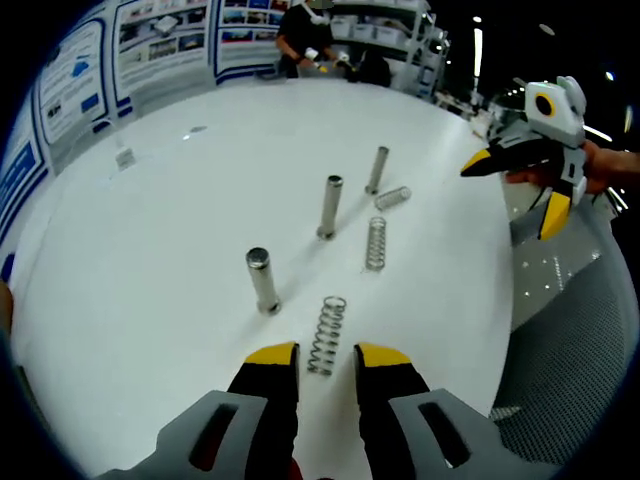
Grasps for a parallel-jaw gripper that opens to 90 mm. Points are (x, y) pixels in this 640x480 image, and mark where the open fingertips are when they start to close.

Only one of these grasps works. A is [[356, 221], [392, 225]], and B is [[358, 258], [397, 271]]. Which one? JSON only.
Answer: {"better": "A", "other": "slips"}

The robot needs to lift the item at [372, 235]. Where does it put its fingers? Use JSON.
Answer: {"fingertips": [[353, 235], [396, 242]]}

